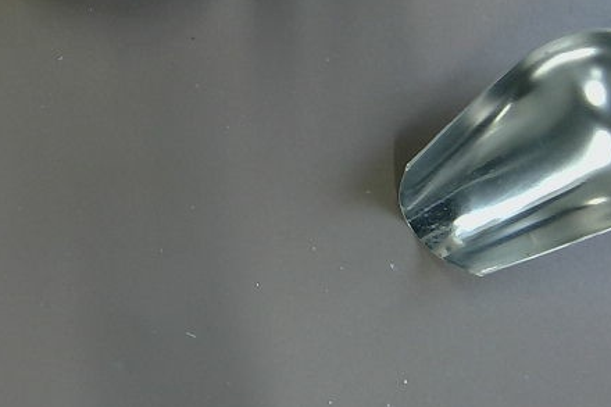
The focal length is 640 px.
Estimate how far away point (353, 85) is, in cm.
36.1
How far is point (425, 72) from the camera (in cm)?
35.9
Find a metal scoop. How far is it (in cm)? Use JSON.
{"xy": [557, 156], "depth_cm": 32.5}
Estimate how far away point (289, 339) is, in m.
0.357
